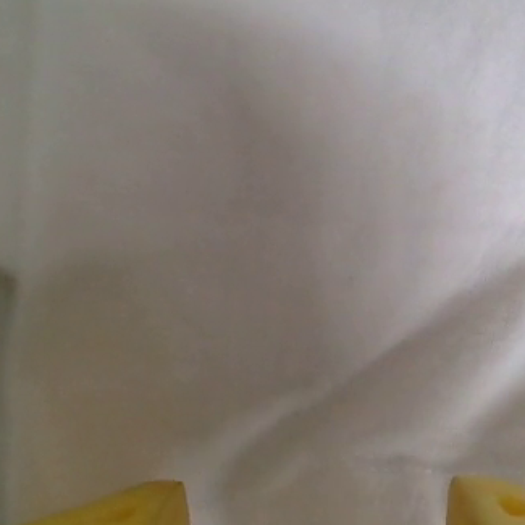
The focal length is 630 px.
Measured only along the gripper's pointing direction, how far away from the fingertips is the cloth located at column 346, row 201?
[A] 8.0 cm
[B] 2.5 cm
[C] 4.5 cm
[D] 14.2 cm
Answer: C
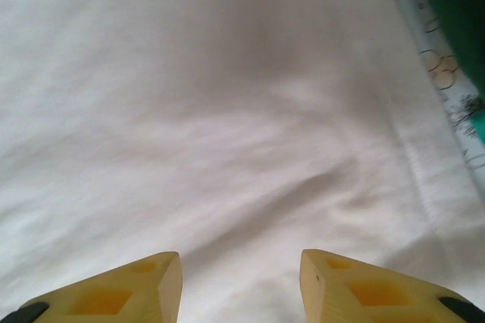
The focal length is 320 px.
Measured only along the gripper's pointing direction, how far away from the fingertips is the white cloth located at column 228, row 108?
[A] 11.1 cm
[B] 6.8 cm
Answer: B
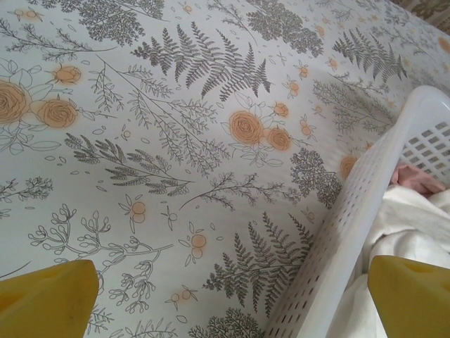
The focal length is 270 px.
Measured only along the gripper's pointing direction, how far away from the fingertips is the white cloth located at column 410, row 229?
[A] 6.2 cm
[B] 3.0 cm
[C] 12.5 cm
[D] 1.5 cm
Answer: C
